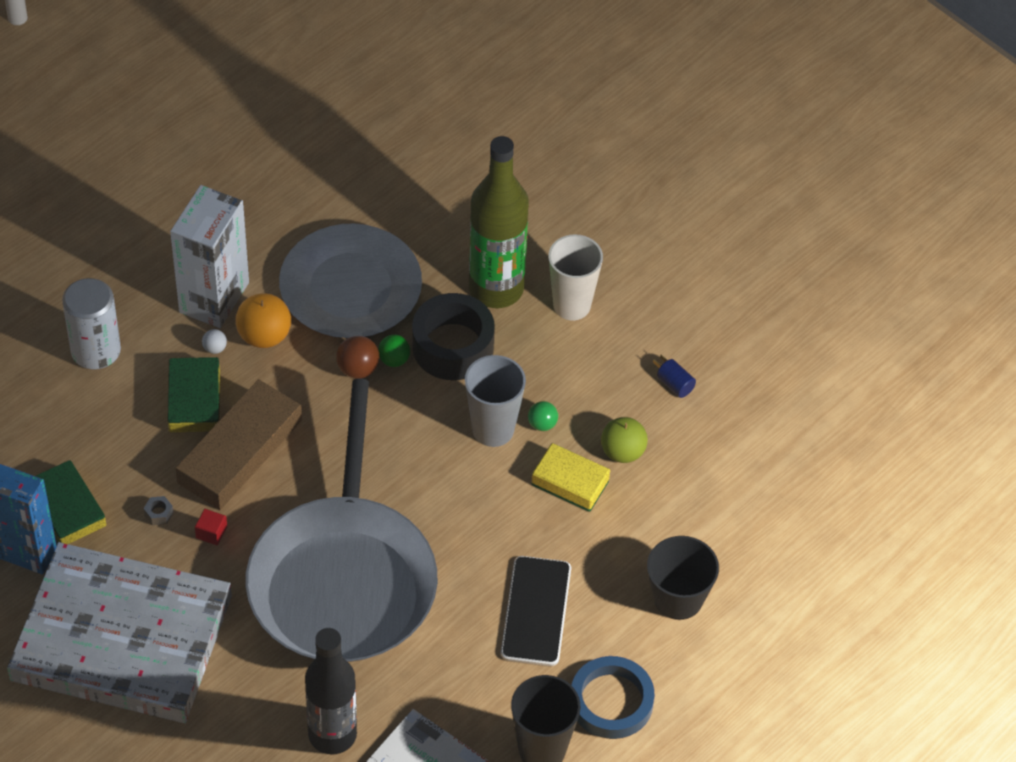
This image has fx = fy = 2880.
- What distance is point (551,598) from the camera at?
- Approximately 11.9 ft.
- How far is the plug at (675,377) from me, looking through this camera?
- Approximately 12.5 ft.
- how far between the plug at (675,377) and point (858,481)
- Approximately 0.9 ft.
- What is the Euclidean distance between point (180,263) and the bottle at (330,696)?
- Approximately 2.3 ft.
- Can you tell how far the ball at (214,341) is from the camera?
- Approximately 12.5 ft.
- Camera distance of point (709,481)?
- Approximately 12.3 ft.
- Work out how far the bottle at (330,696) is from the camera's viewpoint.
- Approximately 11.1 ft.
- depth of the sponge at (71,504)
- Approximately 12.0 ft.
